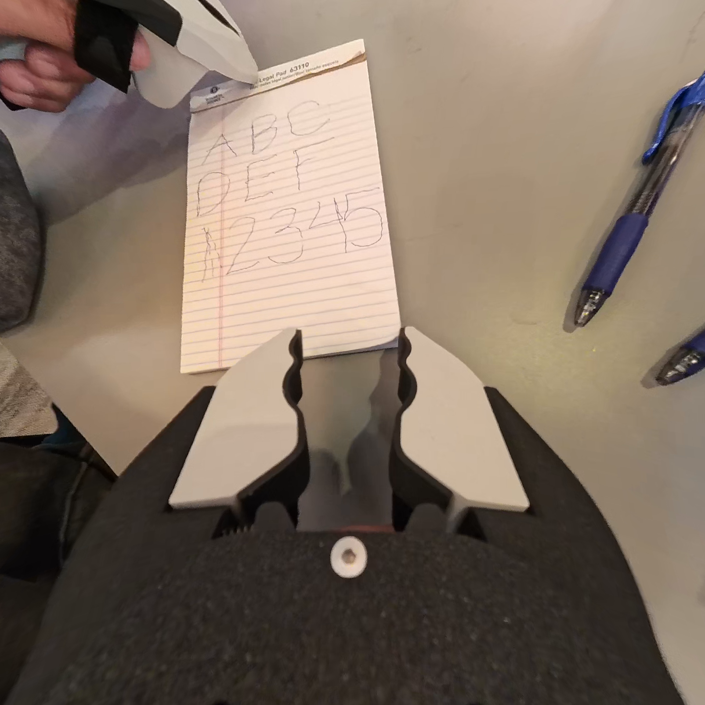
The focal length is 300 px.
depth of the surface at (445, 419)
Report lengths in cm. 8.0 cm
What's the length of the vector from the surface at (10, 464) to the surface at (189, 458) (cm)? 27.6 cm
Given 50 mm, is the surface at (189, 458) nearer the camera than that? no
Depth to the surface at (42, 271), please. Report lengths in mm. 216 mm
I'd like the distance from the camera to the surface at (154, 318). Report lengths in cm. 18.6 cm
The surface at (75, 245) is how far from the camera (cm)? 21.4 cm
